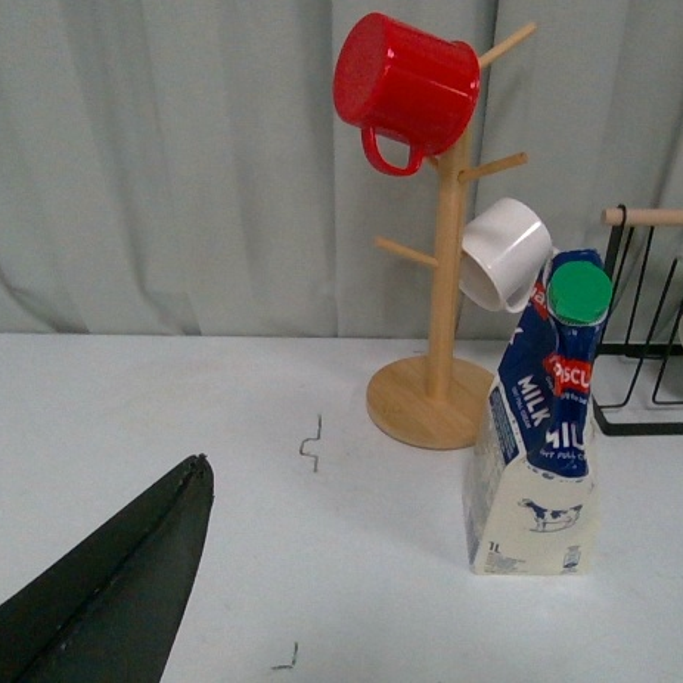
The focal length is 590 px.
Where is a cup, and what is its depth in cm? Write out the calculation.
Position in the image: (406, 84)
Opposite edges: (376, 168), (424, 32)
Apparent size = √((424 − 376)² + (168 − 32)²) = 144 px
True size ≈ 8.4 cm
Depth = focal length × true size / apparent size = 590 × 8.4 / 144 = 34.4 cm
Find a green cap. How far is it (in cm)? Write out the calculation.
Position in the image: (580, 285)
Opposite edges: (549, 292), (611, 292)
Apparent size = 611 − 549 = 62 px
True size ≈ 3.0 cm
Depth = focal length × true size / apparent size = 590 × 3.0 / 62 = 28.5 cm
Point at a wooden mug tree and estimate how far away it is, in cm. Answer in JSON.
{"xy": [425, 399], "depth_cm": 51.8}
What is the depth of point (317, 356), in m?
0.597
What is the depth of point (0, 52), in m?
0.439
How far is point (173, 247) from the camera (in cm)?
55.3
